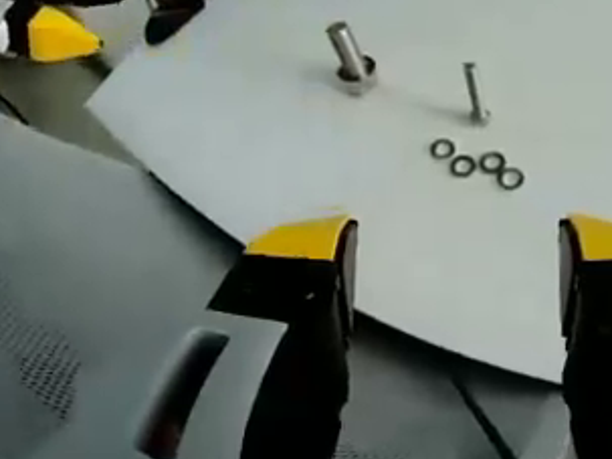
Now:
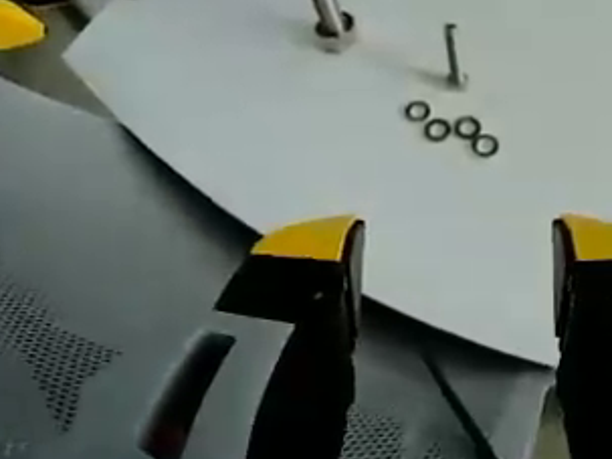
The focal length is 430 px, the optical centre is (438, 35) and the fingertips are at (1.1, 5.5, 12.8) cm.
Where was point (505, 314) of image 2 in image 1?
[528, 338]
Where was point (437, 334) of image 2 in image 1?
[465, 362]
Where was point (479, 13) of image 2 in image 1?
[497, 48]
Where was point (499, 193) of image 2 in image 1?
[524, 223]
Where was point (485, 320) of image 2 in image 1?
[510, 345]
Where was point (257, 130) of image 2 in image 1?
[284, 174]
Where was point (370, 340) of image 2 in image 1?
[399, 371]
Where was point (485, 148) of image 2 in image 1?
[510, 181]
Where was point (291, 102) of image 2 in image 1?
[317, 145]
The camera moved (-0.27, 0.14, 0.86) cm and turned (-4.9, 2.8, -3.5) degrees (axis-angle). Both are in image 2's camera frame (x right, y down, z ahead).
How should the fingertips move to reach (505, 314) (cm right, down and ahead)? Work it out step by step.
Match in image 1: (528, 338)
Lens distortion: too large to triangulate
Estimated depth ≈ 20.3 cm
Right of the camera ≈ 3.8 cm
Down from the camera ≈ 15.7 cm
From the fingertips = (right, down, depth) − fingertips = (3.8, 15.7, 20.3) − (1.1, 5.5, 12.8) = (2.7, 10.2, 7.5) cm
Would closing now pinch that exact spot? no
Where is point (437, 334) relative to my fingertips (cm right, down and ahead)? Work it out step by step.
Match in image 1: (465, 362)
Lens distortion: too large to triangulate
Estimated depth ≈ 20.2 cm
Right of the camera ≈ -0.1 cm
Down from the camera ≈ 17.1 cm
From the fingertips = (right, down, depth) − fingertips = (-0.1, 17.1, 20.2) − (1.1, 5.5, 12.8) = (-1.2, 11.6, 7.4) cm
Would closing now pinch that exact spot? no
